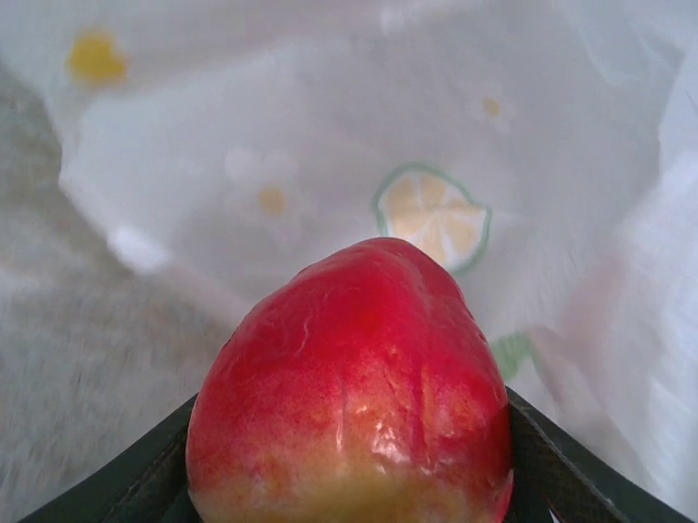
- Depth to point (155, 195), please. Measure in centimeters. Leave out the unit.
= 16
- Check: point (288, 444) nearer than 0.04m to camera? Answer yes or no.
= no
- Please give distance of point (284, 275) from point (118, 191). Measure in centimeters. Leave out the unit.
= 7
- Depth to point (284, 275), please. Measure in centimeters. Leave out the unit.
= 17
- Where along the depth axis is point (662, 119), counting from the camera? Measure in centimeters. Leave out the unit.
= 33
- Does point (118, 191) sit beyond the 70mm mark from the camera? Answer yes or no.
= yes
